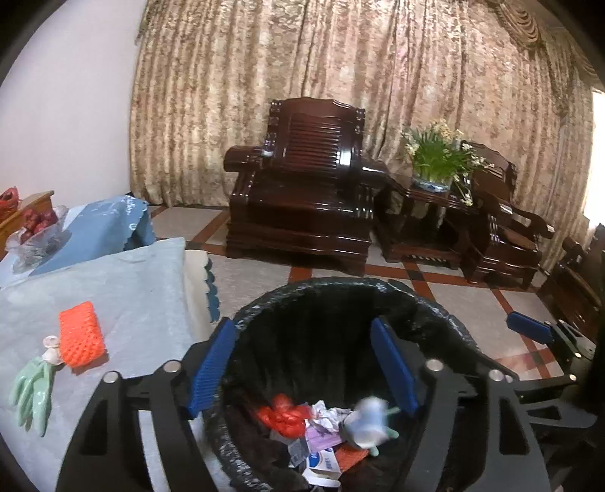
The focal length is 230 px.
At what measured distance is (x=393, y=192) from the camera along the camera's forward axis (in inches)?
66.43

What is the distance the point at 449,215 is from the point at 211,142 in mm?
2138

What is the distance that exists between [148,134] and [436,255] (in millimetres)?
2686

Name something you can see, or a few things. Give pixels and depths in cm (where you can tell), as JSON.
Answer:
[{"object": "small white scrap", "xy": [50, 350]}, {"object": "red plastic bag", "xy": [281, 414], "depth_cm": 29.5}, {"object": "blurred blue-and-white paper cup", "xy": [365, 420], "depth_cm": 30.3}, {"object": "black-lined trash bin", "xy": [340, 291], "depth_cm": 33.3}, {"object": "dark wooden armchair", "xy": [302, 193], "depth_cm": 133.1}, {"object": "green glove", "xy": [31, 386]}]

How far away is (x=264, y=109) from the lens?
154.8 cm

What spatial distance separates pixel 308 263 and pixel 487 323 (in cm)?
112.7

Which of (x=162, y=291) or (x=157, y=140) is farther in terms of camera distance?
(x=157, y=140)

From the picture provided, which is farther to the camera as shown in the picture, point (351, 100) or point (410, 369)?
point (351, 100)

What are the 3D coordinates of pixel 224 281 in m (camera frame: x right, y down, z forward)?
(-0.394, 0.120, 1.119)

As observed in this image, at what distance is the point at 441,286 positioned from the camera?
1.236m

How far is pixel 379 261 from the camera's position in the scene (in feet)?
4.634

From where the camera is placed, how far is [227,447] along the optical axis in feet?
0.430

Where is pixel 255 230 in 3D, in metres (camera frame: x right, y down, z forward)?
(-0.255, -0.142, 1.210)

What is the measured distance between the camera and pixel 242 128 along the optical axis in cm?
167.8

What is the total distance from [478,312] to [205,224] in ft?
6.459

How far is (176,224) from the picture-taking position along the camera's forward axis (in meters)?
1.636

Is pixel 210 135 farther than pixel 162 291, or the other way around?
pixel 210 135

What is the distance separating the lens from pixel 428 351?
0.290 metres
